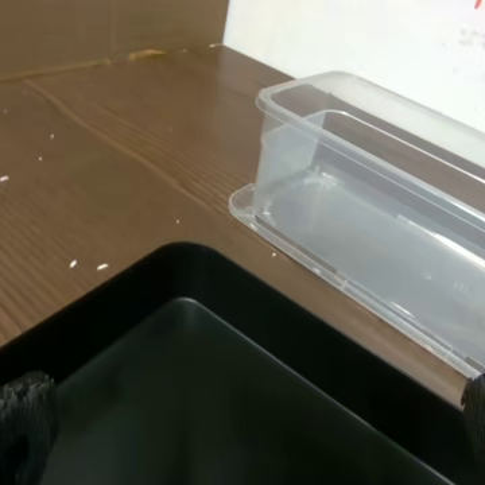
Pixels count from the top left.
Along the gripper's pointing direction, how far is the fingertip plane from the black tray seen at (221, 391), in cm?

Approximately 10.8 centimeters

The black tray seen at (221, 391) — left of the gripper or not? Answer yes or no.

Yes

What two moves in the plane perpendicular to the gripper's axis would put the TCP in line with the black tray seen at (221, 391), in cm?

Left by 2.1 centimeters; down by 10.6 centimeters

